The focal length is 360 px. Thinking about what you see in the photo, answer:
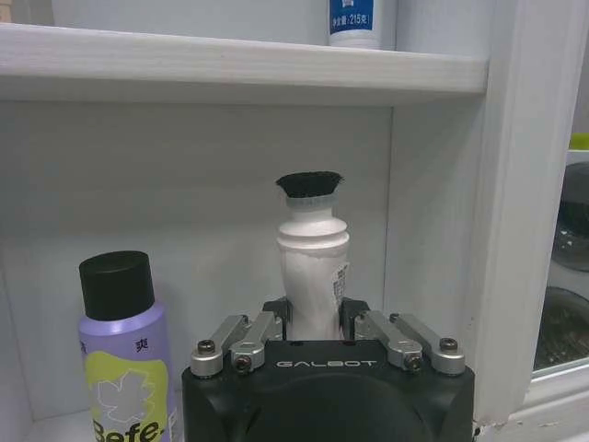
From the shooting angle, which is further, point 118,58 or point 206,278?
point 206,278

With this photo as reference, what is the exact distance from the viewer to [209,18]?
0.220 metres

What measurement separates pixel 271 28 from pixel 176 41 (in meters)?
0.112

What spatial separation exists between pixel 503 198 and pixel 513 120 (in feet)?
0.127

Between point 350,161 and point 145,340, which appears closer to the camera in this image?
point 145,340

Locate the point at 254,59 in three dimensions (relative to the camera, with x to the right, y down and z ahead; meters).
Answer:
(-0.017, -0.068, 0.148)

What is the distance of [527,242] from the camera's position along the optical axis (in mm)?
195

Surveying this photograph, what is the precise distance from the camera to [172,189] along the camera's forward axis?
0.230 m

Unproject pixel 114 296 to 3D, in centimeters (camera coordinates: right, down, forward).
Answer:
(-8.6, 3.3, 17.1)

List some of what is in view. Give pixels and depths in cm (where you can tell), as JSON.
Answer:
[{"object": "white bottle", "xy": [313, 267]}, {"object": "purple can", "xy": [125, 354], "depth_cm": 17.2}]

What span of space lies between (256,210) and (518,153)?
15.8 centimetres

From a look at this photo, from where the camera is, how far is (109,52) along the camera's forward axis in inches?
5.20

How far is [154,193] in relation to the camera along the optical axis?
0.227m

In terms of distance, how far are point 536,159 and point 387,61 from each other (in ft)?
0.305

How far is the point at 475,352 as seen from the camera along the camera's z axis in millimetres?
205

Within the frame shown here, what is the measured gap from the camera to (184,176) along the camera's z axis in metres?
0.231

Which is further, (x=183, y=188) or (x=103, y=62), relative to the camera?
(x=183, y=188)

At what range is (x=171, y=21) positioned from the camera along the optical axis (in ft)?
0.700
